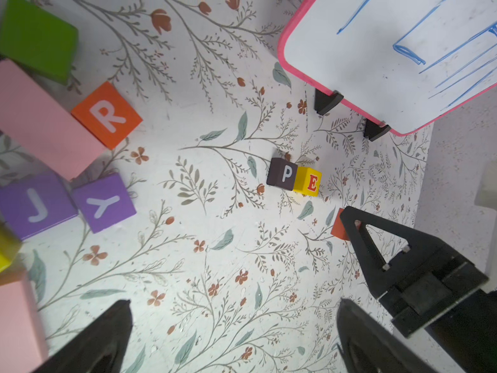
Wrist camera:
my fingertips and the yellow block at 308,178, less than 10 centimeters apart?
no
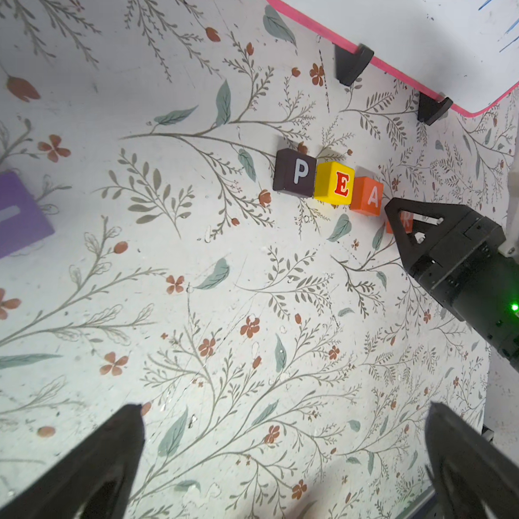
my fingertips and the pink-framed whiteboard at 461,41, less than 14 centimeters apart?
no
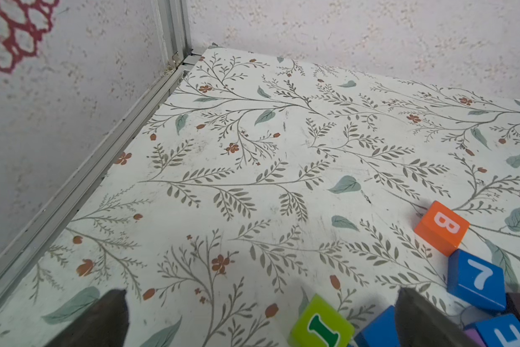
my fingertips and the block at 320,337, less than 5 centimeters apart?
no
